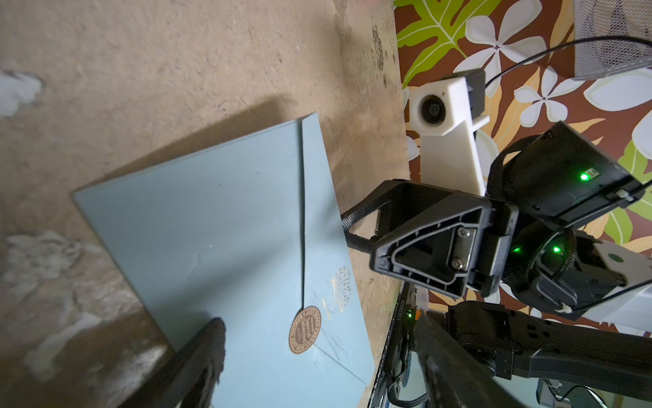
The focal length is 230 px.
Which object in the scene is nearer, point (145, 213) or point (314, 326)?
point (145, 213)

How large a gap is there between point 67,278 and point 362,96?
0.278m

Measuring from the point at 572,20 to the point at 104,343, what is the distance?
0.683 meters

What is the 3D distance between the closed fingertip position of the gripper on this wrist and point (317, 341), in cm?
7.1

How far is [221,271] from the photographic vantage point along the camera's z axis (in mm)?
102

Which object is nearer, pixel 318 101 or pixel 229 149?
pixel 229 149

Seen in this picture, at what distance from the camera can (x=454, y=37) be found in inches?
18.74

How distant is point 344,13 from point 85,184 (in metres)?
0.262

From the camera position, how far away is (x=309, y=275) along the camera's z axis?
0.477 ft

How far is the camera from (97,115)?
0.071m

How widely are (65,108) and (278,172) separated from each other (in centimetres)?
7.6

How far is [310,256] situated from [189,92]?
102 millimetres

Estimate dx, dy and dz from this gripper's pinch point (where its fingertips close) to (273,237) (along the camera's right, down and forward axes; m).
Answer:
(-0.027, -0.032, 0.027)

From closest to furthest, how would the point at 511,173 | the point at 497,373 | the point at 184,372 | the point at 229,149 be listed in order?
the point at 184,372
the point at 229,149
the point at 511,173
the point at 497,373

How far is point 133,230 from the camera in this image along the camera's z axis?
78mm

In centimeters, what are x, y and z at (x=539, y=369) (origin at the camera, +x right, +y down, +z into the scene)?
(26.9, 19.7, 28.4)

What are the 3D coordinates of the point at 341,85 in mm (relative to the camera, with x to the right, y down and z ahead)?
(17, -106, 225)

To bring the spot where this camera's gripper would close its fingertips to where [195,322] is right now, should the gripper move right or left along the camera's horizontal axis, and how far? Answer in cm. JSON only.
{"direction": "left", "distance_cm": 5.3}

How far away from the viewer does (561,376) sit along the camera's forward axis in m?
0.278

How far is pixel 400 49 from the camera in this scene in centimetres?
52.9

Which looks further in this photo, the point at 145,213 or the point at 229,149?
the point at 229,149

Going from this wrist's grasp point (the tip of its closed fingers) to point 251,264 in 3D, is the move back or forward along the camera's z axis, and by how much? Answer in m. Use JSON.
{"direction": "forward", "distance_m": 0.017}

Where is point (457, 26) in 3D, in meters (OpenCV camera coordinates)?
(0.276, -0.335, 0.468)

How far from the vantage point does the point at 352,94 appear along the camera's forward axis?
0.248 meters

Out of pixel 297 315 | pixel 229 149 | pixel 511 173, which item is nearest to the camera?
pixel 229 149

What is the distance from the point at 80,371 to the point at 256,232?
2.69 inches

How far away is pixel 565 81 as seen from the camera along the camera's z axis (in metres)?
0.422
